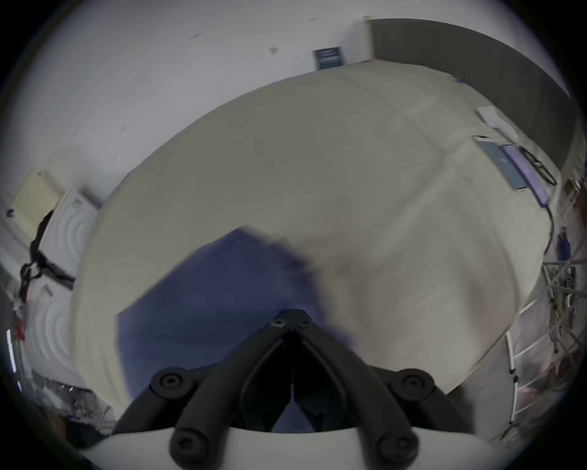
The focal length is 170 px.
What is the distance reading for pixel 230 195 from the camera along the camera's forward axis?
214mm

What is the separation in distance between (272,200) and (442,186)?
8.12 inches

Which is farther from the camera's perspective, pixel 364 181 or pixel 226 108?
pixel 226 108

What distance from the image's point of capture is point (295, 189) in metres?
0.194

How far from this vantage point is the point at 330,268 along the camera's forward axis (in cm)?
14.5

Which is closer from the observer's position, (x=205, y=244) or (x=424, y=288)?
(x=424, y=288)

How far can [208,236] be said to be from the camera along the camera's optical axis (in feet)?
0.620

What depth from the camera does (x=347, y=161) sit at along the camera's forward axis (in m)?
0.199

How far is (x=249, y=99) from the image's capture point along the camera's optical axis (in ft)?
1.458

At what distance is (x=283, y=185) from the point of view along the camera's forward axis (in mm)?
201

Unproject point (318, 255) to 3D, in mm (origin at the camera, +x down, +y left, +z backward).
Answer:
(17, -22, -153)

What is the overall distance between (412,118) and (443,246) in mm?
251

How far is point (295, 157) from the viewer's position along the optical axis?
22.2cm

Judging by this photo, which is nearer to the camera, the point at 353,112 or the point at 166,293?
the point at 166,293

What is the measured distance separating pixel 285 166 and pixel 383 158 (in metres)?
0.130

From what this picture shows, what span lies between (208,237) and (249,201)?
65mm

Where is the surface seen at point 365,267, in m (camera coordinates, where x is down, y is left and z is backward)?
(0.027, -0.061, -0.138)

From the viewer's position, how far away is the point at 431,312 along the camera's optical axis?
0.350ft

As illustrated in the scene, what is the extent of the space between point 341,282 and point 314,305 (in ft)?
0.098

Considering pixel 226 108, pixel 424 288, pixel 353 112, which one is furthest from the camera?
pixel 226 108

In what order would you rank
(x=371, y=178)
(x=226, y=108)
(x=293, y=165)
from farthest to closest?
(x=226, y=108) > (x=293, y=165) > (x=371, y=178)

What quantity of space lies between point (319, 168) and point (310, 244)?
0.334 feet

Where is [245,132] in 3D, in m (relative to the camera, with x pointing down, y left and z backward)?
(-0.207, 0.096, -0.301)
